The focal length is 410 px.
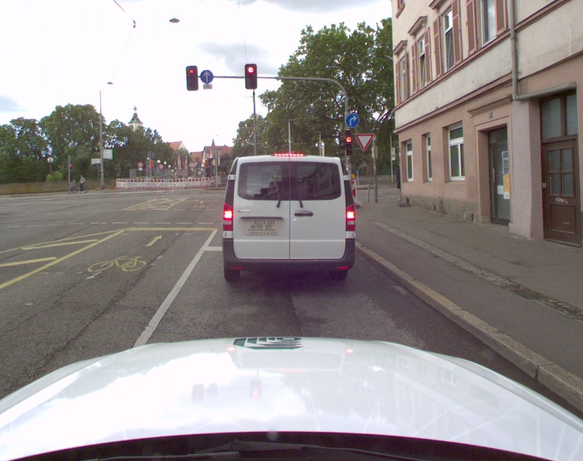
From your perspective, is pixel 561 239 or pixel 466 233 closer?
pixel 561 239

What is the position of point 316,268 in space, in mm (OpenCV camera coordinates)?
(309, 475, 5656)

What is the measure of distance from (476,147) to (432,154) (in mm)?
3609

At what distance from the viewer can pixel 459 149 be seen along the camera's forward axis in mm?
13335

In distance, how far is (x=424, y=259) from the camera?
756 cm

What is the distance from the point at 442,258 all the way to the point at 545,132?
4.03 metres

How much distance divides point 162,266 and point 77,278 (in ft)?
4.53

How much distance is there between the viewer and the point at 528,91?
9.10 m

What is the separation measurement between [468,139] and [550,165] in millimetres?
3297

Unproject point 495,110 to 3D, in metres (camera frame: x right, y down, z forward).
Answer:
(5.08, -3.02, 10.52)

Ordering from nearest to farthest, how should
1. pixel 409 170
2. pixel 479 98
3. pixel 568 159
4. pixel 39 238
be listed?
1. pixel 568 159
2. pixel 39 238
3. pixel 479 98
4. pixel 409 170

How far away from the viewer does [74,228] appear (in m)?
11.9

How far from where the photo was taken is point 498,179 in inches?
457

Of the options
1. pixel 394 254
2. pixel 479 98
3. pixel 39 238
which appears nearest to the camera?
pixel 394 254

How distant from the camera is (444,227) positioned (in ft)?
37.8

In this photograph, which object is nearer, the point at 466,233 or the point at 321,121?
the point at 466,233

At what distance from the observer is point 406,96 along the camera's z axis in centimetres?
1715

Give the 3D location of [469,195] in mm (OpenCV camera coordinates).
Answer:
(5119, -1072, 12414)

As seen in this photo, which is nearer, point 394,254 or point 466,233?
point 394,254

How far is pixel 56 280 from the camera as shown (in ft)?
20.4

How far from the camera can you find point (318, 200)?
560 centimetres

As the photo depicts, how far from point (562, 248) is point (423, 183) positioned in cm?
843

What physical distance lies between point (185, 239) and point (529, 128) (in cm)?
823
